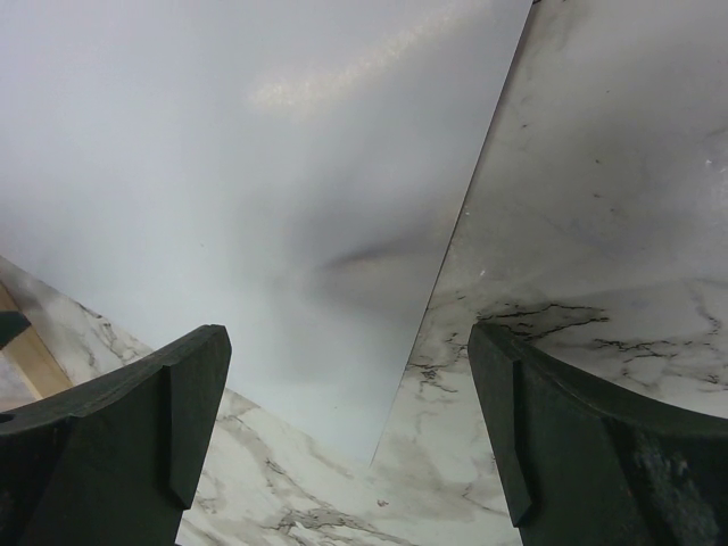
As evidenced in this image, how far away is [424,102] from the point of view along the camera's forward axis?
0.125 meters

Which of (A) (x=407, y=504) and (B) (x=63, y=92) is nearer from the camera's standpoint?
(B) (x=63, y=92)

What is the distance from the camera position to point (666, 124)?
0.338 ft

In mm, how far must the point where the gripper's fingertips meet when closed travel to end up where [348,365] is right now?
43

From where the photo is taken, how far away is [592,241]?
0.122 meters

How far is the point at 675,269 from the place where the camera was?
0.381ft

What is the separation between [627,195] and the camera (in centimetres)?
11.3

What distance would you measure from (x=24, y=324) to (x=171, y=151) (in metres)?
0.195

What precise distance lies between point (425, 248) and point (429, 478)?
0.372 ft

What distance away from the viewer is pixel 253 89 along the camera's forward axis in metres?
0.148

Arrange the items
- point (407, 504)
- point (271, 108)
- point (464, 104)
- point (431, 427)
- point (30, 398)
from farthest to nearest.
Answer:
point (30, 398), point (407, 504), point (431, 427), point (271, 108), point (464, 104)

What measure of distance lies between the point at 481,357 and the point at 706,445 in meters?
0.094

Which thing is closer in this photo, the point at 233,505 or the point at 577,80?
the point at 577,80

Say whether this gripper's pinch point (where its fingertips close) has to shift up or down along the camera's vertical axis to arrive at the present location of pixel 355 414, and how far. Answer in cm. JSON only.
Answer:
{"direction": "down", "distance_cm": 4.3}

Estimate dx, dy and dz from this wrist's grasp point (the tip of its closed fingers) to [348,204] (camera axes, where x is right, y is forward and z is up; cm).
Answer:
(0.0, 0.3, 4.4)

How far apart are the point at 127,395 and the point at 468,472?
146 mm

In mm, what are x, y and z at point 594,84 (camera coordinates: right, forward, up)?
(54, 106, 46)

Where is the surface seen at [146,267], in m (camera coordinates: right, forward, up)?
(-0.110, 0.222, 0.004)

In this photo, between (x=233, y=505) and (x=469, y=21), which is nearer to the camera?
(x=469, y=21)

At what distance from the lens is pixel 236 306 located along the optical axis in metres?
0.204

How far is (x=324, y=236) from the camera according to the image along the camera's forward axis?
0.534ft

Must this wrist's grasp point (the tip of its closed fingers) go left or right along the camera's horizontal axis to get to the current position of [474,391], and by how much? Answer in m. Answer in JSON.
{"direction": "right", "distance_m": 0.046}

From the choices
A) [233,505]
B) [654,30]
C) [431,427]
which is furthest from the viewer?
[233,505]

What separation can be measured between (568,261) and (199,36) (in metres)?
0.138

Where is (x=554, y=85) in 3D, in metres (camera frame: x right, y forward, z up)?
(0.046, 0.109, 0.047)

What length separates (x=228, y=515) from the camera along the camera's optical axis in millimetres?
321
